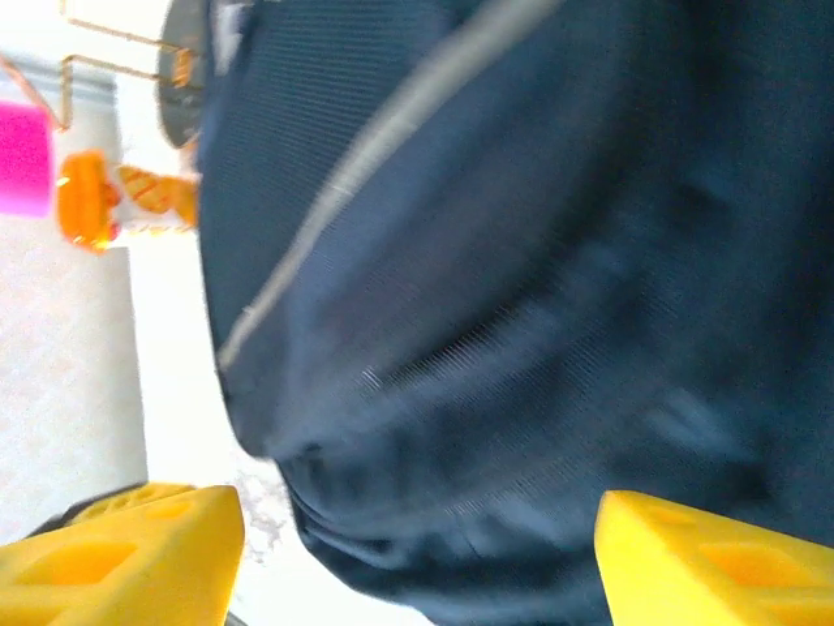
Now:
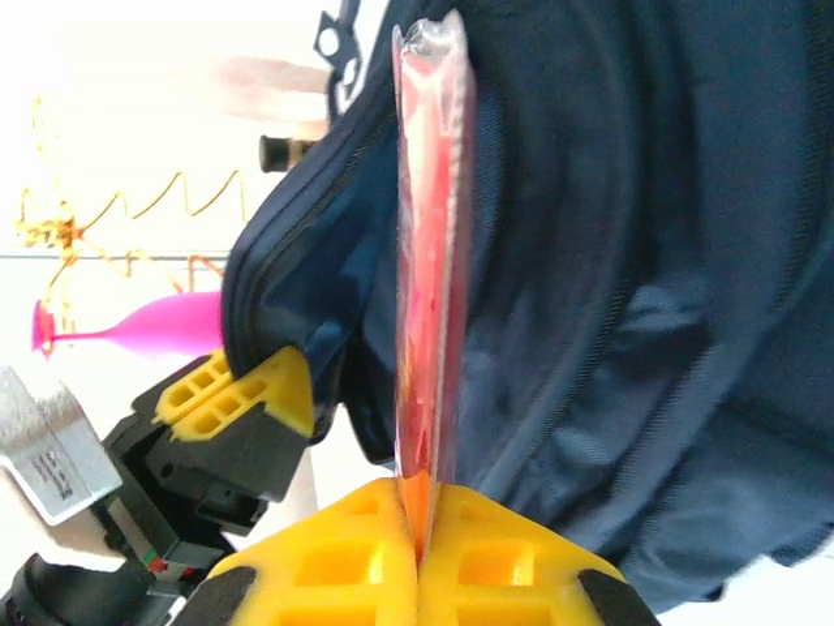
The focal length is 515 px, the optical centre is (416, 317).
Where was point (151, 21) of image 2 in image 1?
out of view
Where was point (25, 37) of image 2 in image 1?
out of view
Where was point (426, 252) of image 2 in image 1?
moved
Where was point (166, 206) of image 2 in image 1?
out of view
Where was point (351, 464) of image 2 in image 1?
[191, 346]
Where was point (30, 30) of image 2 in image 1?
out of view
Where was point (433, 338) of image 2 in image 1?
moved
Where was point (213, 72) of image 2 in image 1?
out of view
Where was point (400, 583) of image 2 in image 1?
on the gripper
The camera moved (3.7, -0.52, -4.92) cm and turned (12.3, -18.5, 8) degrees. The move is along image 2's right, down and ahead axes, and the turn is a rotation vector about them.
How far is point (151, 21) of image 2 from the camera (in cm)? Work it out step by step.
In image 1: out of view, so can't triangulate
Depth ≈ 46.6 cm
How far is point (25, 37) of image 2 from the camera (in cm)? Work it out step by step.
In image 1: out of view, so can't triangulate
Depth ≈ 45.0 cm
